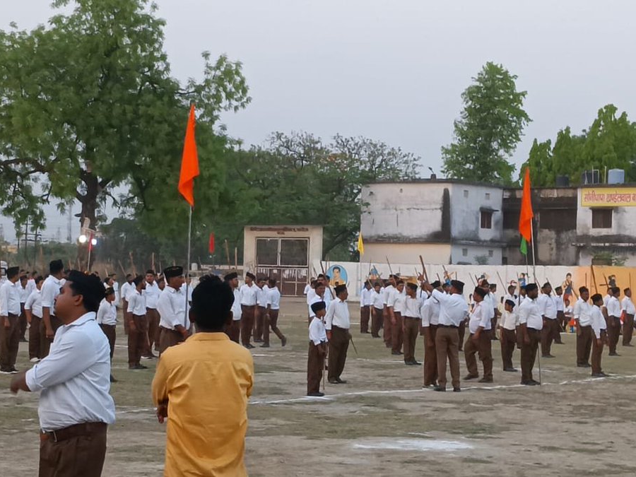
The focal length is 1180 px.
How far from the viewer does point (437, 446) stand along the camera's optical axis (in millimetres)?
12947

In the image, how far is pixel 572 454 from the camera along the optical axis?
12689 mm

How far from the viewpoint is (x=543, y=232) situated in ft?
218

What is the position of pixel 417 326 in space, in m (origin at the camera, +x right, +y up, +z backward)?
(2.21, -1.94, -26.26)

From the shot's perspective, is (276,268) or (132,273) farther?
(276,268)

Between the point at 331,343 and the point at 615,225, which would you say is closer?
the point at 331,343

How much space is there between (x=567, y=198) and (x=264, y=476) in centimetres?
5651

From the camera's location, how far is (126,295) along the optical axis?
964 inches

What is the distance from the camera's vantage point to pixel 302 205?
67.9m

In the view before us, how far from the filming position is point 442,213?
6402 cm

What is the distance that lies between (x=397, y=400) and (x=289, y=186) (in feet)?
171

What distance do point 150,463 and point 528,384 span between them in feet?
36.9

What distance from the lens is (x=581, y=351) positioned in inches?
1032

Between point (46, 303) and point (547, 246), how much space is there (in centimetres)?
4832

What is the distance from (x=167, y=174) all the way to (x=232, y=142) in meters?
3.73

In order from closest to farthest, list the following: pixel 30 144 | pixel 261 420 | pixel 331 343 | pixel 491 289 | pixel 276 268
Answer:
1. pixel 261 420
2. pixel 331 343
3. pixel 491 289
4. pixel 30 144
5. pixel 276 268

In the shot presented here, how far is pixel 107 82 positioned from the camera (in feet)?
151

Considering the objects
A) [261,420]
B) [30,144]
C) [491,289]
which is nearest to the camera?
[261,420]

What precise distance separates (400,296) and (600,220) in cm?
3505

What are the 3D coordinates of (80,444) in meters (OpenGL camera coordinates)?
(-1.34, -1.16, -6.65)

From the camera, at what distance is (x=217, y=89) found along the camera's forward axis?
4775 cm

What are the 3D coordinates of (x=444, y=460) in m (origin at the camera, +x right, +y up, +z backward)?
(1.28, -2.24, -12.01)

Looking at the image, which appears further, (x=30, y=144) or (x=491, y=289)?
(x=30, y=144)
